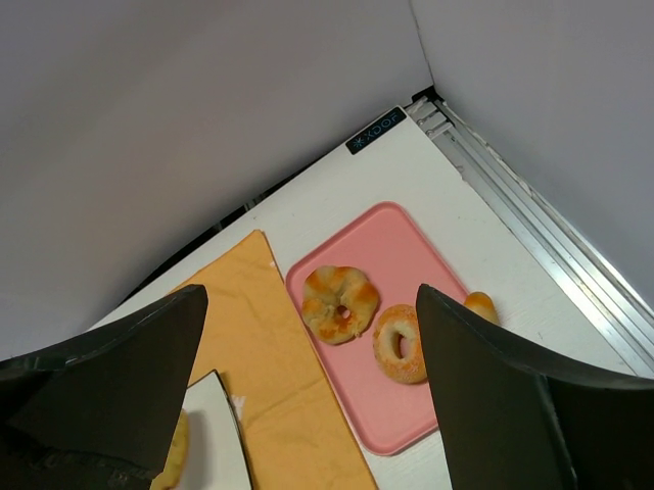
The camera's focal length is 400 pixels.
Work out how far the point at [77, 436] is from the camera's viewpoint. -> approx. 0.072 m
Work out how far the point at [121, 297] is from the camera's viewpoint. -> approx. 0.836 m
Work out how far the point at [145, 219] is from the camera's viewpoint. -> approx. 0.693 m
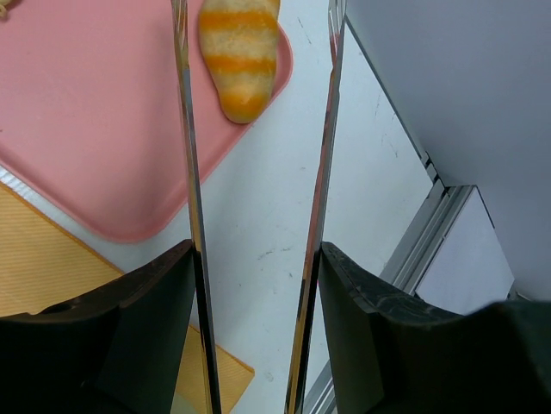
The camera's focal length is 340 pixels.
Work out how far the point at [185, 332] is from the camera's viewpoint. -> approx. 0.130 m
Work out how far the point at [395, 35] is from the camera's viewpoint. -> approx. 0.370 m
Work out how far the point at [331, 265] is from the camera's viewpoint. -> approx. 0.114 m
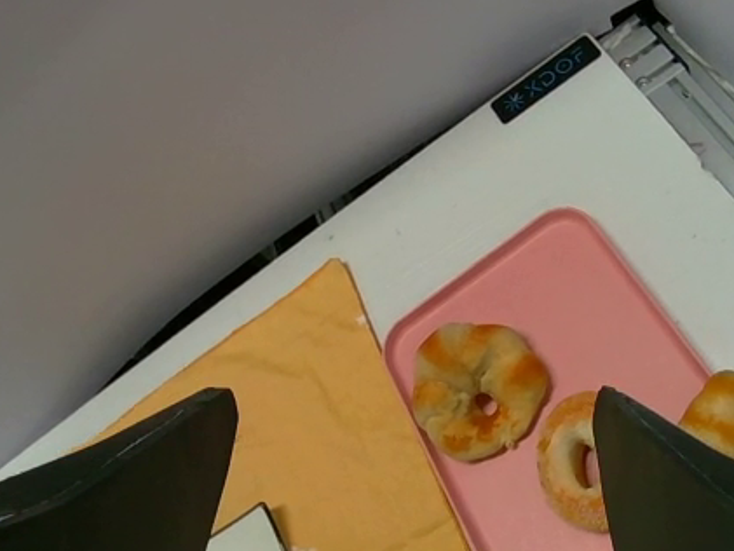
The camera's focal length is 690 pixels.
Work out how far the point at [611, 168] is from the camera's viewpoint. -> approx. 0.582 m
Work out how far the point at [110, 246] is from the camera's viewpoint. -> approx. 0.699 m
Work out how far the point at [570, 424] is from the camera's viewpoint. -> approx. 0.476 m
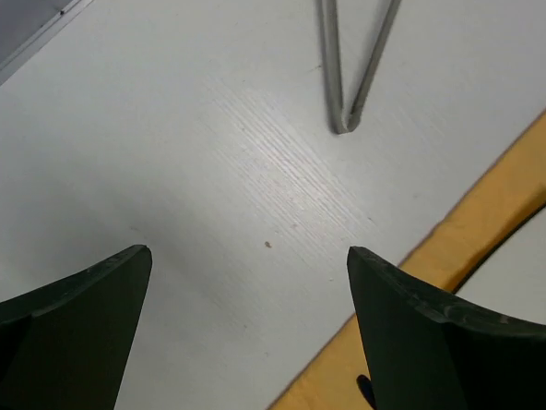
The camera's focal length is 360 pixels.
Work out how far the point at [410, 239] is from the camera's viewpoint. -> approx. 0.357 m
Work out how far the point at [159, 391] is from the camera's viewpoint. -> approx. 0.321 m
Work out how far the point at [432, 43] is from the camera's viewpoint. -> approx. 0.351 m
